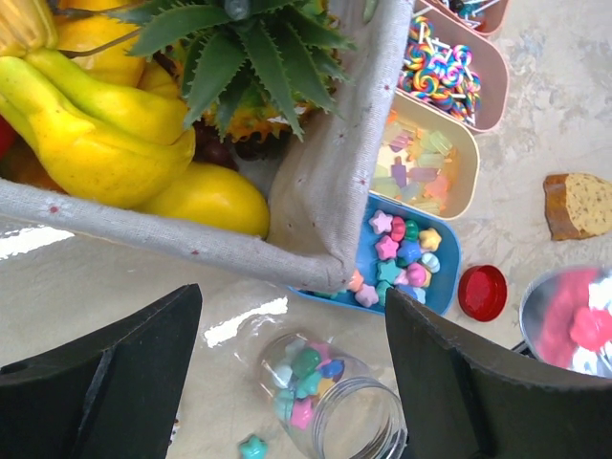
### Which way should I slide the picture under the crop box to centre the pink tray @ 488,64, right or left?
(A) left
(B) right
A

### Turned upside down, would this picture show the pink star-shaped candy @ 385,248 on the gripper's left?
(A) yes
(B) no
A

